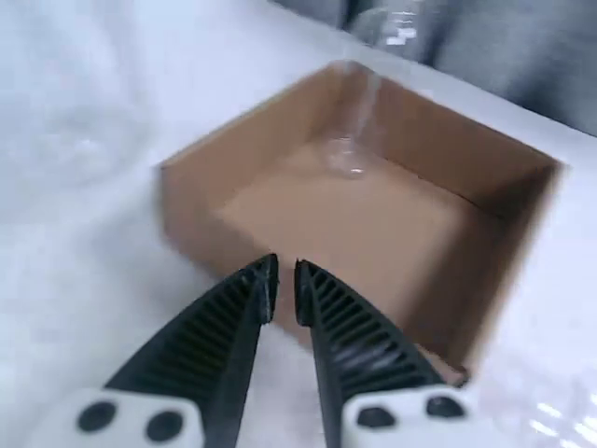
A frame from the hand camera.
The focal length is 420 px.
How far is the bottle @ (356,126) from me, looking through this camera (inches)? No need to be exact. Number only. 12
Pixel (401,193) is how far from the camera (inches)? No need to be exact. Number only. 12
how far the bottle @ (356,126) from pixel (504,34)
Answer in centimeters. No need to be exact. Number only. 18
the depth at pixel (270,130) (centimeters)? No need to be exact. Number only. 26
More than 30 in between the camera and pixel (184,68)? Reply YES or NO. NO
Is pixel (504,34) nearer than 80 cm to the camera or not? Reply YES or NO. YES
